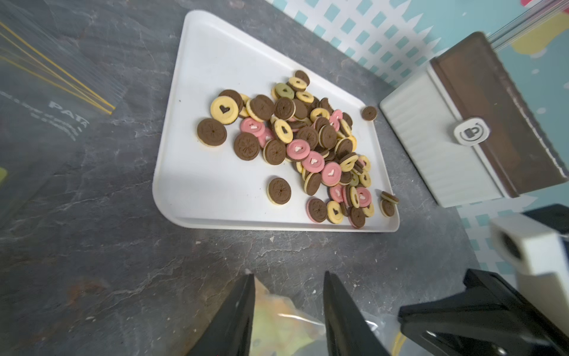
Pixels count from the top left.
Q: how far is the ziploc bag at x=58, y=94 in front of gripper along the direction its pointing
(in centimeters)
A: roughly 10 cm
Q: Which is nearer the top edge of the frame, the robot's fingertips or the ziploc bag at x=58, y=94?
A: the ziploc bag at x=58, y=94
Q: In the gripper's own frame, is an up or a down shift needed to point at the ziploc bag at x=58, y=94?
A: up
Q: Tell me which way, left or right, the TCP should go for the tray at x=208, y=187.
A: left
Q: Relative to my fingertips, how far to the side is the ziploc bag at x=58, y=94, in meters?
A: 0.18 m left
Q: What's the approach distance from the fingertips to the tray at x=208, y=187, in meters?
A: roughly 0.11 m
